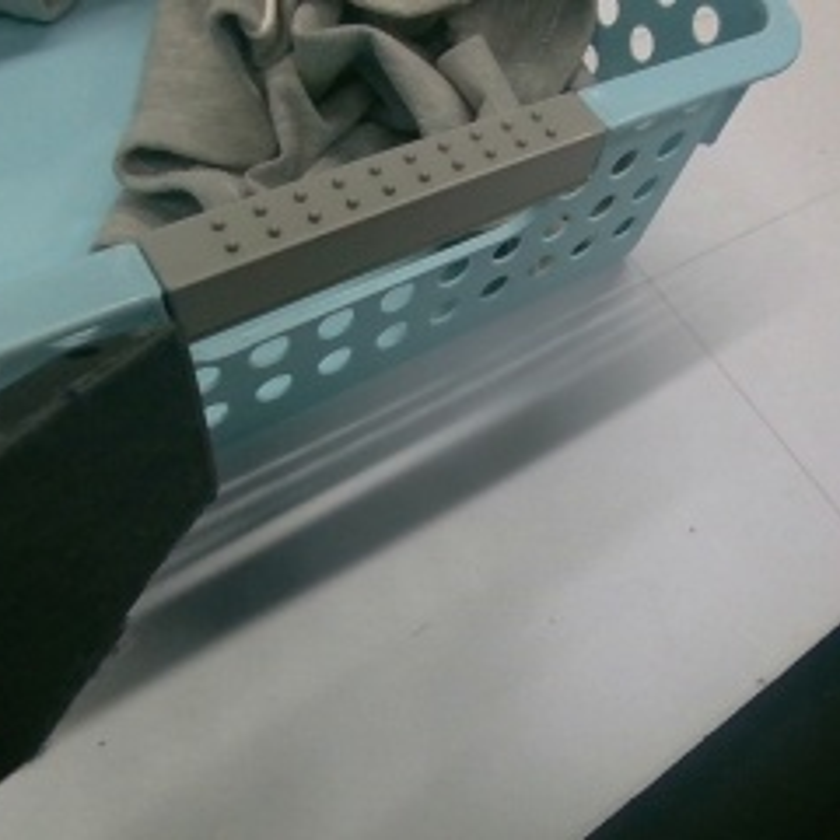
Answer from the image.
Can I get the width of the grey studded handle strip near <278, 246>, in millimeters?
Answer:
16
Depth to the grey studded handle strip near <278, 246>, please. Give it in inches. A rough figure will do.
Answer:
4
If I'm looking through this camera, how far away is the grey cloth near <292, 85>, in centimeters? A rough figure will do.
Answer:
19
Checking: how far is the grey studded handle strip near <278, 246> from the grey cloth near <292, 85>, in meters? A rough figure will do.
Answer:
0.10
